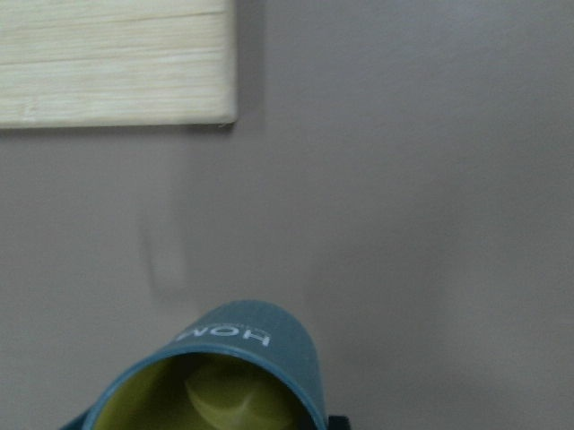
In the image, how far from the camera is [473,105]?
240mm

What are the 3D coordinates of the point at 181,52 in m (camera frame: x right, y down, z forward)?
(-0.067, -0.102, 0.261)

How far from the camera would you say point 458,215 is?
24.4 centimetres

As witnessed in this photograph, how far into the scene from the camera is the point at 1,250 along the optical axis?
0.322 meters

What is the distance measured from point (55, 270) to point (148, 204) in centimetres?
9.4

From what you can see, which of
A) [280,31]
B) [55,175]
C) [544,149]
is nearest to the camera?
[544,149]

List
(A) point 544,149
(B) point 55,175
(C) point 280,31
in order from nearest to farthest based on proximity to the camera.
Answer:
(A) point 544,149, (C) point 280,31, (B) point 55,175

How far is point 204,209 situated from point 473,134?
0.174m

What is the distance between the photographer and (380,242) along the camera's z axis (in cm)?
25.5

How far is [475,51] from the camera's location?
0.782 ft

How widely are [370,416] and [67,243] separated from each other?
244 millimetres

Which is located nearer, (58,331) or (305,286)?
(305,286)

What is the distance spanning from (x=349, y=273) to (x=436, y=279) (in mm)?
52

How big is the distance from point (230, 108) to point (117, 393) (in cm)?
17.1

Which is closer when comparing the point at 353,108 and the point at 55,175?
the point at 353,108

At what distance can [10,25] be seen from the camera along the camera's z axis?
29.2 centimetres

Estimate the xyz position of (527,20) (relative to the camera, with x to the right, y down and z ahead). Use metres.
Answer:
(0.134, -0.109, 0.231)

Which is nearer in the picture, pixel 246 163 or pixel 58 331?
pixel 246 163

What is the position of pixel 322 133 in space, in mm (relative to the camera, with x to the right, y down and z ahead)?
(21, -51, 260)

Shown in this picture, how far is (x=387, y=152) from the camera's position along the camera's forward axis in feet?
0.826

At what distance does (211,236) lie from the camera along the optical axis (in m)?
0.281

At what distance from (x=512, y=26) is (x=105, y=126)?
0.878ft

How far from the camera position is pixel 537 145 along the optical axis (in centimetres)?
23.3
